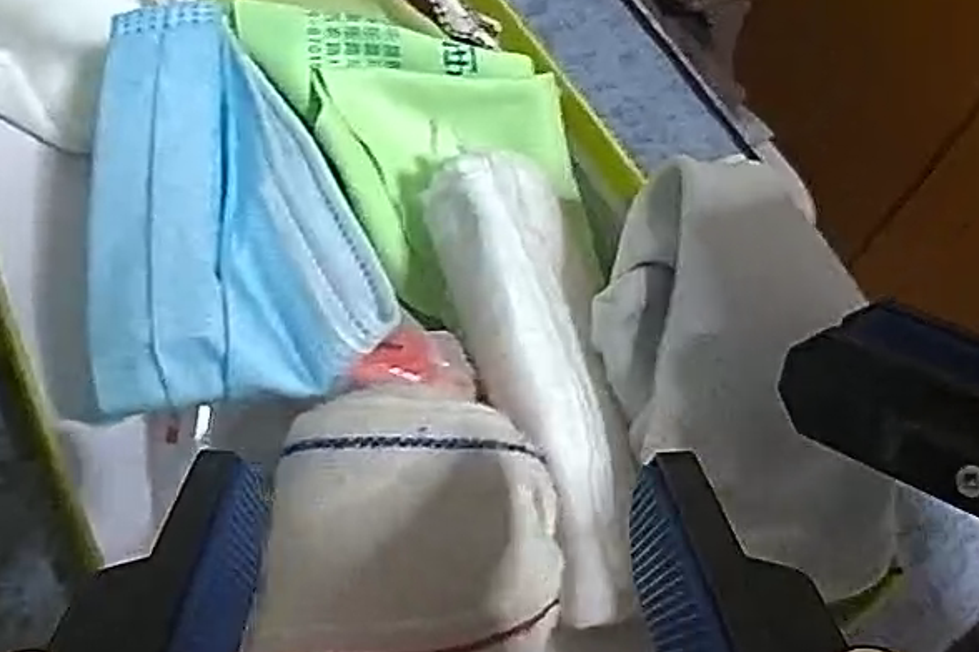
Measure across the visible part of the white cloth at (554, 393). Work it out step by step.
Real span ~ 9.7 cm
Endpoints: (478, 153), (625, 615)
Apparent span = sqrt((625 - 478)**2 + (615 - 153)**2) = 485 px
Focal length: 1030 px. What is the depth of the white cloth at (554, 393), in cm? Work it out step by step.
Distance = focal length * real span / apparent span = 1030 * 9.7 / 485 = 20.6 cm
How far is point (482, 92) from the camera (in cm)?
23.6
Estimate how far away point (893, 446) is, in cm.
14.3
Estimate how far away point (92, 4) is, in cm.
21.9
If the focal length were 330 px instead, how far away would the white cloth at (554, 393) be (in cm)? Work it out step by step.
Distance = focal length * real span / apparent span = 330 * 9.7 / 485 = 6.6 cm
